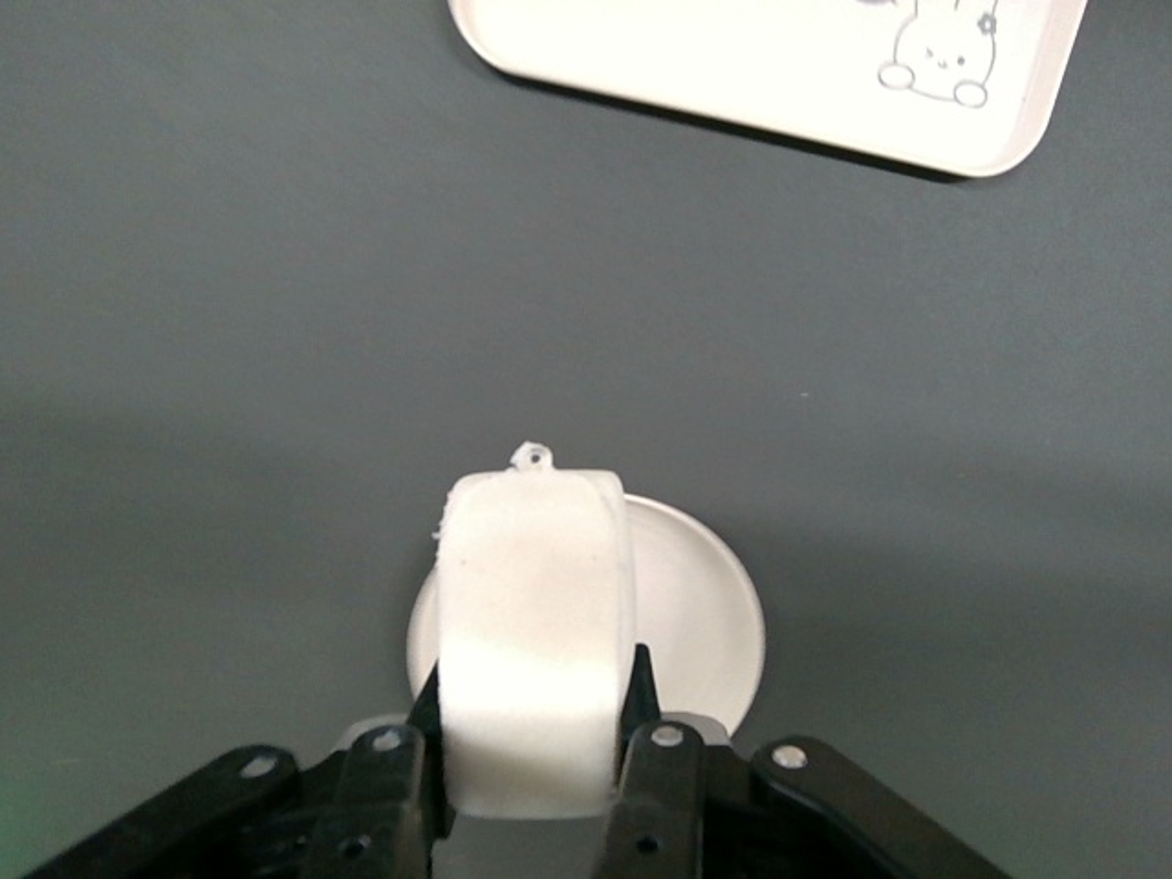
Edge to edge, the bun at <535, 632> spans 39mm.
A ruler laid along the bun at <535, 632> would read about 76mm.
